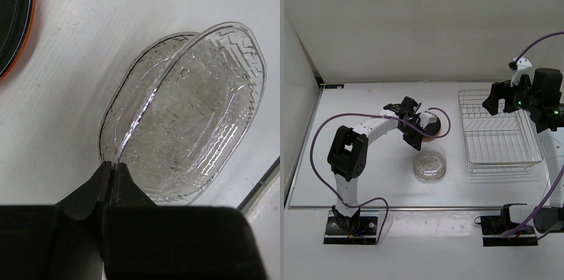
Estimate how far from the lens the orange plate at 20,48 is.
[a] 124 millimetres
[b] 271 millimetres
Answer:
a
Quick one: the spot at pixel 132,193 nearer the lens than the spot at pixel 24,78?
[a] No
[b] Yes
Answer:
b
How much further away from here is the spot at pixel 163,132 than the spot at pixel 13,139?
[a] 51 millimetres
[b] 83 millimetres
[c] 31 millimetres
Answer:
c
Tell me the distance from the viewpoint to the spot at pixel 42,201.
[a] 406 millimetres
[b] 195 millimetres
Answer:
b
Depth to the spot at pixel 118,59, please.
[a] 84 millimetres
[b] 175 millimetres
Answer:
b
